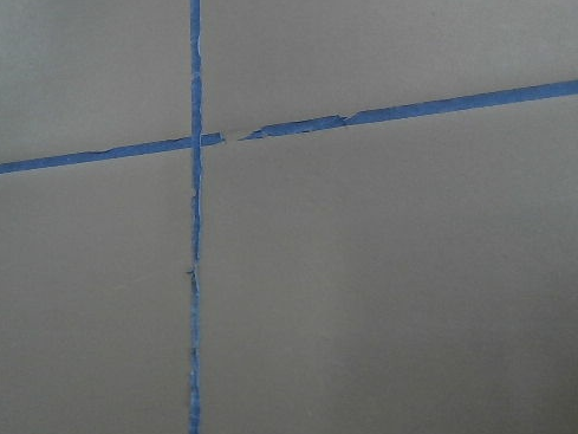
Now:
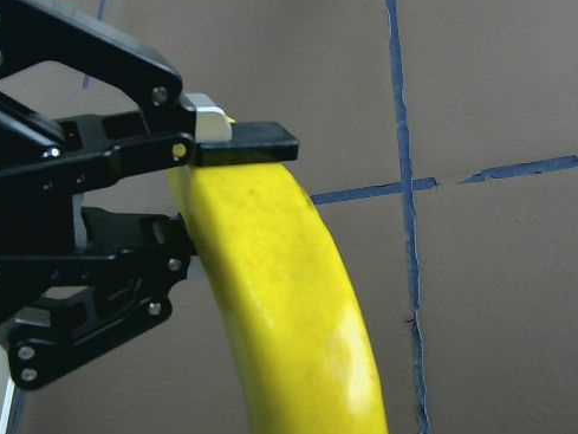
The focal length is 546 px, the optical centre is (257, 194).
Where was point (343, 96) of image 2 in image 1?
[145, 41]
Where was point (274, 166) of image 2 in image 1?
moved
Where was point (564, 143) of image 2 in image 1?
[331, 102]
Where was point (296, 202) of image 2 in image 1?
moved
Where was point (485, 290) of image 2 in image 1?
[252, 245]
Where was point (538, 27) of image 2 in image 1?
out of view
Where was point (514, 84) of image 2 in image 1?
[297, 37]
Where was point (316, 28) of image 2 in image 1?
out of view
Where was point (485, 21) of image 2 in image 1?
out of view
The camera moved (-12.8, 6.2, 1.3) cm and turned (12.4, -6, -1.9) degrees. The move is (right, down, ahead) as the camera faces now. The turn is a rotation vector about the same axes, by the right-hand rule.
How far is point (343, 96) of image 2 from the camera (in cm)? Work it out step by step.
Same point in image 1: (145, 41)
Lens distortion: small
With the camera's turn undone = (145, 41) rotated by (-12.4, 6, 1.9) degrees = (210, 162)
Shift in x = 210 - 343 = -133 px
Pixels from centre = 210 - 257 = -47 px
Depth = (focal length * move right - pixels from centre * move ahead) / shift = (546 * (-12.8) - (-47) * 1.3) / (-133) = (-6988.8 - (-61.1)) / (-133) = -6927.7 / (-133) = 52.1 cm
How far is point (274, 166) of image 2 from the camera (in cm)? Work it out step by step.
Same point in image 1: it moved, so can't triangulate
Estimated depth ~ 18.8 cm
